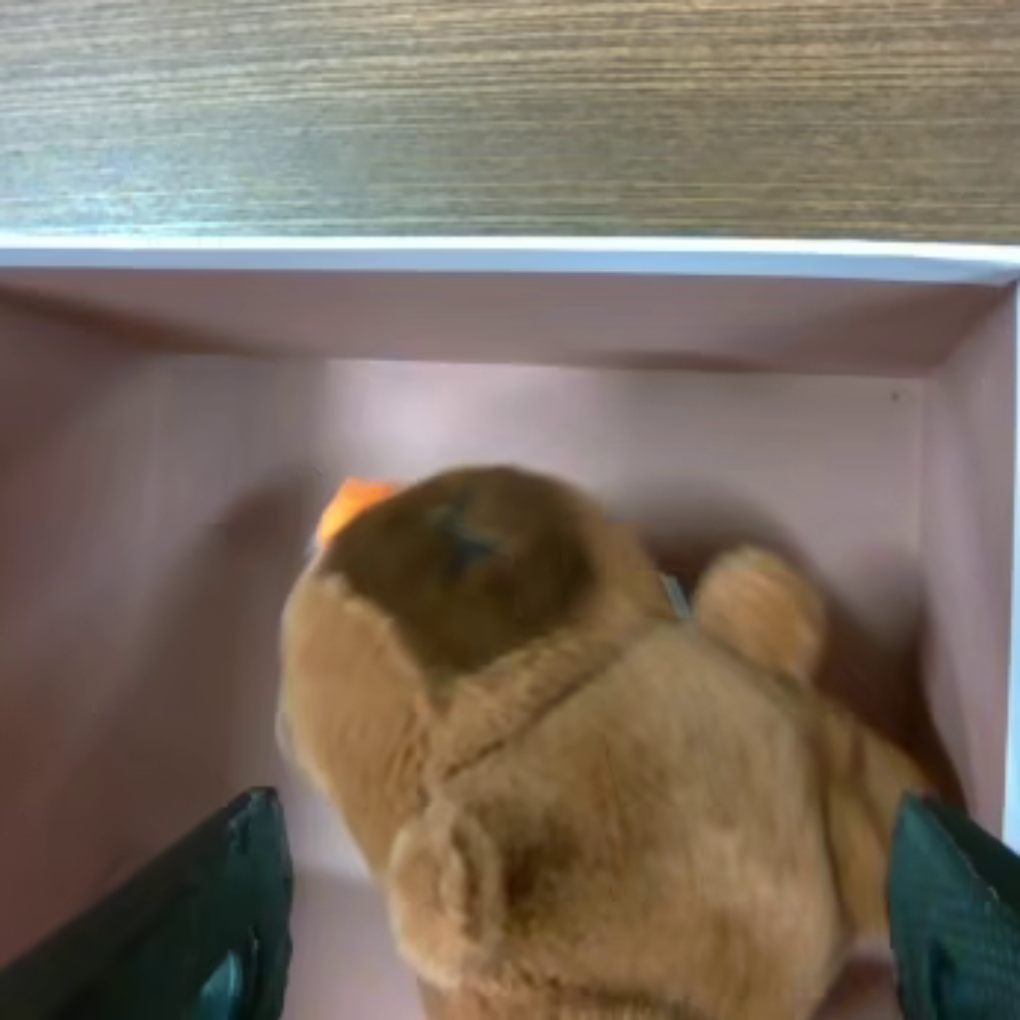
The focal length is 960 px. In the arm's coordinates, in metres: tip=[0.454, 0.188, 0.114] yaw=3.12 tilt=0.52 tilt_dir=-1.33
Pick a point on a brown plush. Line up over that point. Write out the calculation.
Brown plush: at (595, 773)
Going straight down, the gripper lands at: (631, 767)
Error right in the picture: about -0.005 m
Error up in the picture: about -0.001 m
Picture right, in the arm's axes = (cos(yaw), sin(yaw)) = (cos(3.12), sin(3.12)) = (-1.000, 0.022)
Picture up, in the arm's axes = (-sin(yaw), cos(yaw)) = (-0.022, -1.000)
Move = error right * picture right + error up * picture up = -0.005 * (-1.000, 0.022) + (-0.001) * (-0.022, -1.000) = (0.005, 0.001) m
Target = tip + move = (0.454, 0.188) + (0.005, 0.001) = (0.459, 0.189) m
Length of the move = sqrt(0.005^2 + 0.001^2) = 0.005 m
Already lined up (within 0.02 m)? 0.005 < 0.02, so yes
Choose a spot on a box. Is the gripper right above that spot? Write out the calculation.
Box: at (96, 409)
Going straight down, the gripper lands at: (631, 767)
Error right in the picture: about -0.132 m
Error up in the picture: about 0.060 m
Picture right, in the arm's axes = (cos(yaw), sin(yaw)) = (cos(3.12), sin(3.12)) = (-1.000, 0.022)
Picture up, in the arm's axes = (-sin(yaw), cos(yaw)) = (-0.022, -1.000)
Move = error right * picture right + error up * picture up = -0.132 * (-1.000, 0.022) + 0.060 * (-0.022, -1.000) = (0.131, -0.063) m
Target = tip + move = (0.454, 0.188) + (0.131, -0.063) = (0.585, 0.125) m
Length of the move = sqrt(0.131^2 + (-0.063)^2) = 0.145 m
Lined up (within 0.02 m)? 0.145 >= 0.02, so no
